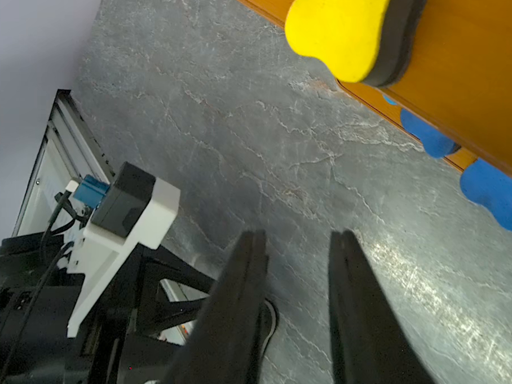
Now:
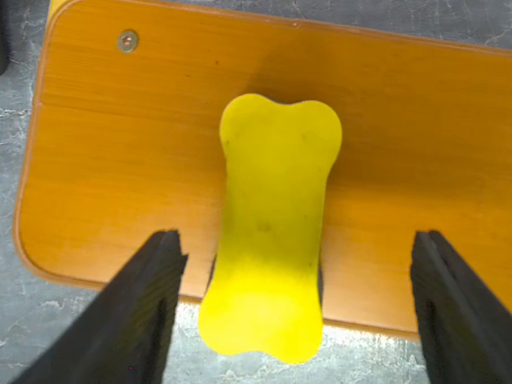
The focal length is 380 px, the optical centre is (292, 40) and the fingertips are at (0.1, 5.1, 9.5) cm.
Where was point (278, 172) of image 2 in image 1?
out of view
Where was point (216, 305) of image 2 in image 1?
[299, 15]
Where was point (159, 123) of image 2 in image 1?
out of view
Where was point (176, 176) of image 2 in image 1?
out of view
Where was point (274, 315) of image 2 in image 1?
[341, 32]
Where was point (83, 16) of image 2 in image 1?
out of view
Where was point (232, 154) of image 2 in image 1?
out of view
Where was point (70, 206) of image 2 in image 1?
out of view
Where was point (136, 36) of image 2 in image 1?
out of view
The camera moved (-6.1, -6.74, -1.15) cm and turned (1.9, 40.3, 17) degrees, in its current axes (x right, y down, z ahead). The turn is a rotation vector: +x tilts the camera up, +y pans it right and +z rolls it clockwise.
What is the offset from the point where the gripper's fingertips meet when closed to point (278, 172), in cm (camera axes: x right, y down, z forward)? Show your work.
Match in image 1: out of view, so can't triangulate
Depth ≈ 11.6 cm
Right of the camera ≈ -0.4 cm
Down from the camera ≈ 3.8 cm
Offset = (right, down, depth) - fingertips = (-0.4, 3.8, 11.6) - (0.1, 5.1, 9.5) = (-0.5, -1.3, 2.1) cm
Is that point where the fingertips would close? no
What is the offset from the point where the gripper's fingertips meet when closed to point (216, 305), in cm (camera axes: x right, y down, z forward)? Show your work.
Match in image 1: (299, 15)
Lens distortion: small, but non-square pixels can throw off triangulation
Depth ≈ 11.3 cm
Right of the camera ≈ -2.3 cm
Down from the camera ≈ 7.4 cm
Offset = (right, down, depth) - fingertips = (-2.3, 7.4, 11.3) - (0.1, 5.1, 9.5) = (-2.4, 2.3, 1.8) cm
Is that point where the fingertips would close? no
